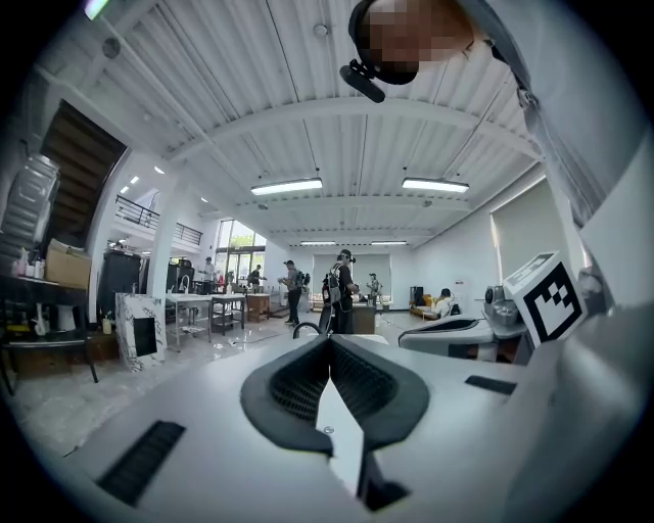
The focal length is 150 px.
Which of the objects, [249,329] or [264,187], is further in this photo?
[249,329]

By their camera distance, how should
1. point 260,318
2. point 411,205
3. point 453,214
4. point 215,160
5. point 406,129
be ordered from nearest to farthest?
point 406,129, point 215,160, point 411,205, point 453,214, point 260,318

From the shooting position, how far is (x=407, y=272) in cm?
491.9

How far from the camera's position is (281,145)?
1.77 metres

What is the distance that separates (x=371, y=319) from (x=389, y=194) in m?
2.41

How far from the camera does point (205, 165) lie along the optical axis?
191.2 cm

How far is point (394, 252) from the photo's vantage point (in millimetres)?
5094

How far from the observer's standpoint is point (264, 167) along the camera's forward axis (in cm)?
215.7

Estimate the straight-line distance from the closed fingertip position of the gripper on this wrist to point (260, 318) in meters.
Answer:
4.77

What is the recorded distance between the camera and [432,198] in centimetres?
278.3

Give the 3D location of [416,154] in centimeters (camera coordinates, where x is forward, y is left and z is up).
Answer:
(178.5, -129.4, 153.6)

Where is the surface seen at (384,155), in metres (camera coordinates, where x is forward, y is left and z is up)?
(1.908, -0.840, 1.526)

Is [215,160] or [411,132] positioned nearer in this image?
[411,132]

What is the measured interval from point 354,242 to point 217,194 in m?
4.01

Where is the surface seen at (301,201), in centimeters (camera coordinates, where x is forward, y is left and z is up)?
(312.8, 52.5, 125.4)

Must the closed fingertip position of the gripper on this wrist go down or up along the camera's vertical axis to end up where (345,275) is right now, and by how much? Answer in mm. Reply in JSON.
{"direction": "down", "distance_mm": 152}

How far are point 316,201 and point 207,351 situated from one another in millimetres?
3286

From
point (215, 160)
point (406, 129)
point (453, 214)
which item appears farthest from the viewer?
point (453, 214)

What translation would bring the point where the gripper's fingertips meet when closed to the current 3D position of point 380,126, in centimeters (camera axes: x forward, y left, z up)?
(132.5, -63.3, 166.0)

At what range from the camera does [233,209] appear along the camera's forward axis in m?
3.19

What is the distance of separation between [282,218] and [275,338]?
3011mm

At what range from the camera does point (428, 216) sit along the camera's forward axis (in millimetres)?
3567

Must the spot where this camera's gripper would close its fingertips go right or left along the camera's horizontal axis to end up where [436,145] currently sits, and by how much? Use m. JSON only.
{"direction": "right", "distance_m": 1.499}

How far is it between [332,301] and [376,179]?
2.17 m

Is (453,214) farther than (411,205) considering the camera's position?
Yes

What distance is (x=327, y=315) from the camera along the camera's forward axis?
7.069 feet

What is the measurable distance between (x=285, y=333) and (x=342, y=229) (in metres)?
3.38
